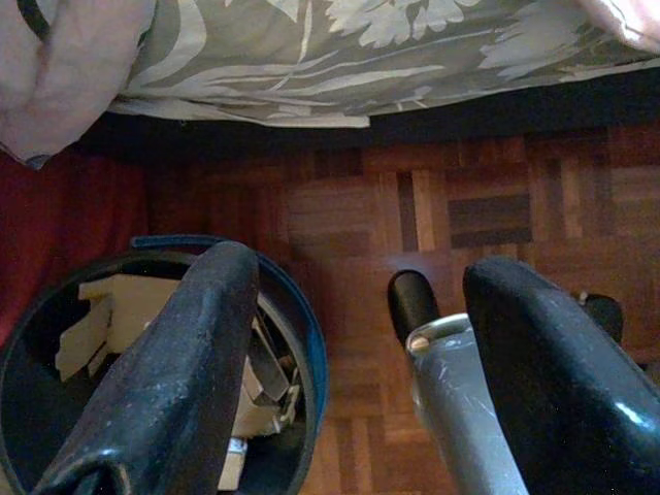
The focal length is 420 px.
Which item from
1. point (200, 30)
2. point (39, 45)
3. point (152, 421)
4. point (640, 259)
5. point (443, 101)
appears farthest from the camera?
point (640, 259)

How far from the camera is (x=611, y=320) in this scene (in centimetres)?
58.3

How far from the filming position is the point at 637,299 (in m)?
0.638

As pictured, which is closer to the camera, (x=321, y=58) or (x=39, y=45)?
(x=39, y=45)

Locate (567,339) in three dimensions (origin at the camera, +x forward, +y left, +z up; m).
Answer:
(0.064, -0.037, -0.015)

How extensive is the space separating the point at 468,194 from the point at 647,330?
13.73 inches

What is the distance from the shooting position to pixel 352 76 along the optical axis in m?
0.326

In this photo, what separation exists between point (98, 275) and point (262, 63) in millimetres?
302

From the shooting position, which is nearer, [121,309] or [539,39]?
[539,39]

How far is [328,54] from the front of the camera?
0.294m

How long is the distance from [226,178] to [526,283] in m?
0.653

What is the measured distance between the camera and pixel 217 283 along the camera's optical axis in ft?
0.249

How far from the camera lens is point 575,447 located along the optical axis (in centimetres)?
6.1

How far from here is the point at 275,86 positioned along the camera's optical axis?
1.091 feet

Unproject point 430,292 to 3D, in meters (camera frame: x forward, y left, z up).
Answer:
(0.633, -0.154, -0.071)

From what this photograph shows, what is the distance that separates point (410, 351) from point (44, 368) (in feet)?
1.286

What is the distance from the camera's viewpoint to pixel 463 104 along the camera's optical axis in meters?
0.474

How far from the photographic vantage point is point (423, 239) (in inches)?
26.13

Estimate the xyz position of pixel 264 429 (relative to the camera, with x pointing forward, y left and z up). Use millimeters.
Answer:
(516, 81, -229)

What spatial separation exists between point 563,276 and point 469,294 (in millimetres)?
641

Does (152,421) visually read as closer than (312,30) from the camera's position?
Yes

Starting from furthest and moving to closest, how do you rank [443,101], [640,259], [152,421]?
[640,259]
[443,101]
[152,421]

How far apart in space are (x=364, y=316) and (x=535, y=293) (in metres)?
0.606
